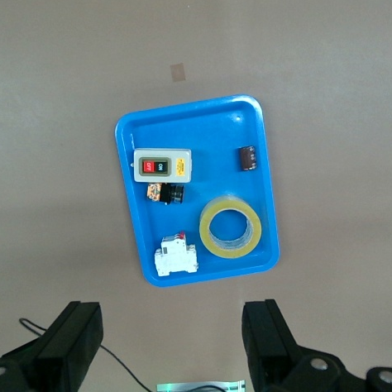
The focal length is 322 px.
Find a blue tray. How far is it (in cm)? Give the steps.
Position in the image: (198, 111)
Edge pixels: (185, 105), (213, 278)
Size in pixels = √((213 − 185)² + (278 − 105)²) = 175 px
True size ≈ 33.0 cm
Distance from the camera = focal length × true size / size in pixels = 322 × 33.0 / 175 = 60.7 cm
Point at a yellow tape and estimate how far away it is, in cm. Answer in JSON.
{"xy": [232, 229], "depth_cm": 63.4}
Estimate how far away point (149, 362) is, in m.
0.690
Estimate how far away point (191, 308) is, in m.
0.666
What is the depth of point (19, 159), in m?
0.608
